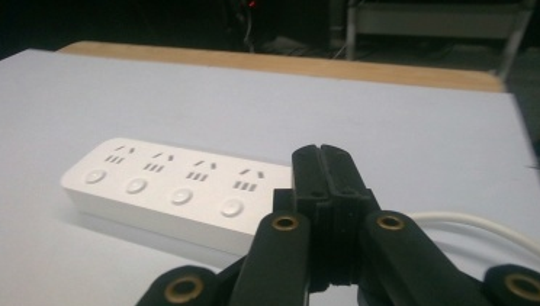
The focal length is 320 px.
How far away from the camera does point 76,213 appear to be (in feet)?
0.92

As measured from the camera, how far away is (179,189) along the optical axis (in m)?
0.24

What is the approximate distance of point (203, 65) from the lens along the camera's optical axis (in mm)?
495

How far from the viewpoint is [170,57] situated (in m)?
0.57

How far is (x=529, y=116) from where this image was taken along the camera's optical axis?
1368mm

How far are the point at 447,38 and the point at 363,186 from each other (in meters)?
2.22

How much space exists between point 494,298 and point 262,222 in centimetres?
4.6

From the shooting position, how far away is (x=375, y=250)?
0.06m

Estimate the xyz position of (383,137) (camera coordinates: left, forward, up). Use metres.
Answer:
(-0.117, 0.319, 0.016)

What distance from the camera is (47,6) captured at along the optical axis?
1071 mm

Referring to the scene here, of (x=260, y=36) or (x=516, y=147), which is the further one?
(x=260, y=36)

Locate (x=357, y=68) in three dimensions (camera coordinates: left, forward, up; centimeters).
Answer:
(-13.5, 47.8, 12.9)

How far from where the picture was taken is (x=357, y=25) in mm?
1723

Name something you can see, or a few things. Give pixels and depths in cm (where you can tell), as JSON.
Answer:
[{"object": "cable", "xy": [491, 224]}, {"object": "strip", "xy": [173, 187], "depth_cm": 24.9}]

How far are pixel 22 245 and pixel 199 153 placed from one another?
6.12 inches

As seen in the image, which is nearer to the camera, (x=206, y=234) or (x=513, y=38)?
(x=206, y=234)

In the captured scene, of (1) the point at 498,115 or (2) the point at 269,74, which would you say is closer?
(1) the point at 498,115

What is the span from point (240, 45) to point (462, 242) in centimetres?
192.5
